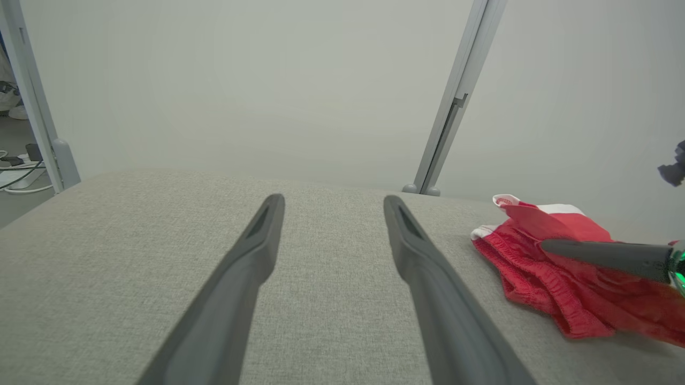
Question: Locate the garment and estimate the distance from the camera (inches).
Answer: (540, 267), 10 in

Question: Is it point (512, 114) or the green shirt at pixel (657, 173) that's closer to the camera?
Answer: not in the image

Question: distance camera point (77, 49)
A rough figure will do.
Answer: 22 in

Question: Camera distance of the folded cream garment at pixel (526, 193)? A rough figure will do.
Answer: folded cream garment not visible

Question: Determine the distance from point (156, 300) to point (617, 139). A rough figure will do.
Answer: 41 in

